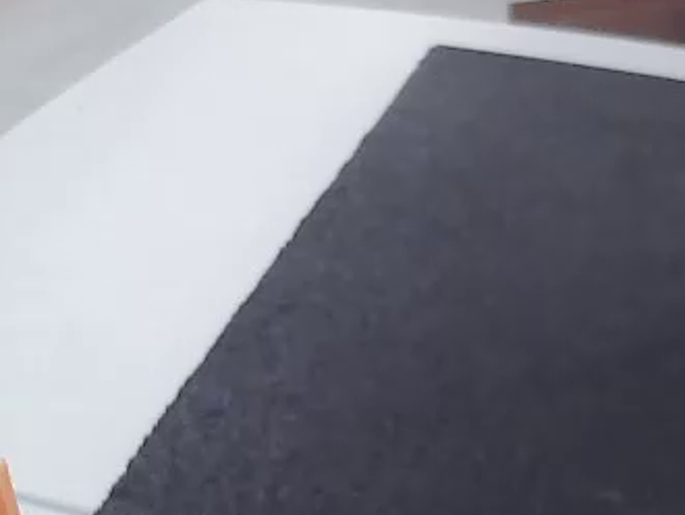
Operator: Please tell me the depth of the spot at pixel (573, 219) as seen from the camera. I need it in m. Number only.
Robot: 0.482
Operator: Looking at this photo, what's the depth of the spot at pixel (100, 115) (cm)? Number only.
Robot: 58.3
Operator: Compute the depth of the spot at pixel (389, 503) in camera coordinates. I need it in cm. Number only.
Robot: 35.0
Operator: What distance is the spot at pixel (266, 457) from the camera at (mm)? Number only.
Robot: 367
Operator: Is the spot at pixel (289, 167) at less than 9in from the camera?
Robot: no
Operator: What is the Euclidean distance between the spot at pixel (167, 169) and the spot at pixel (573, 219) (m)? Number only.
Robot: 0.189
